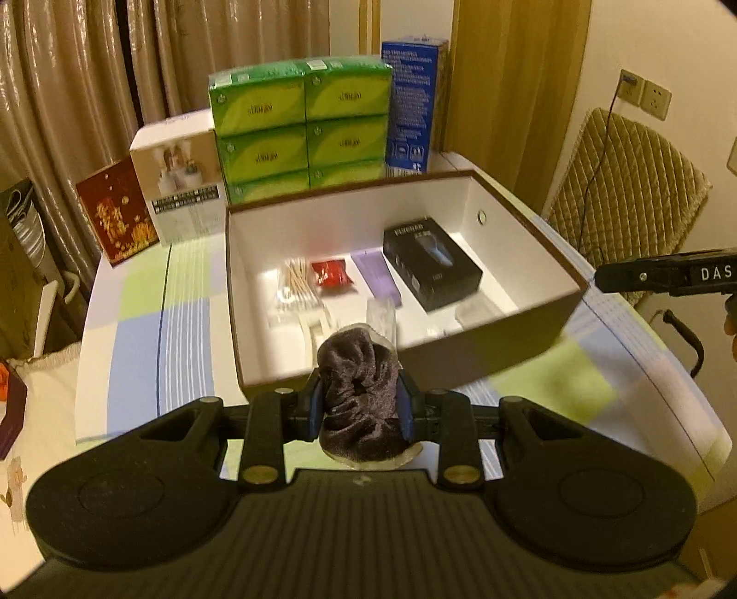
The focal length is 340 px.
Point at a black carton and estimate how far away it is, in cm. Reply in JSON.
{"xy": [438, 273], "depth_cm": 40.4}
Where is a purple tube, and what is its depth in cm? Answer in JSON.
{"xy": [372, 267], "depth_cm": 45.7}
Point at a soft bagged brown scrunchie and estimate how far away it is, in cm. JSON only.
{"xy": [362, 435], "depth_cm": 12.3}
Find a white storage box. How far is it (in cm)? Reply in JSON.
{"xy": [528, 279], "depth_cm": 39.2}
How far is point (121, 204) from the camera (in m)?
0.413
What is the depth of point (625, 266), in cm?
15.5
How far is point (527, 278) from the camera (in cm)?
39.5
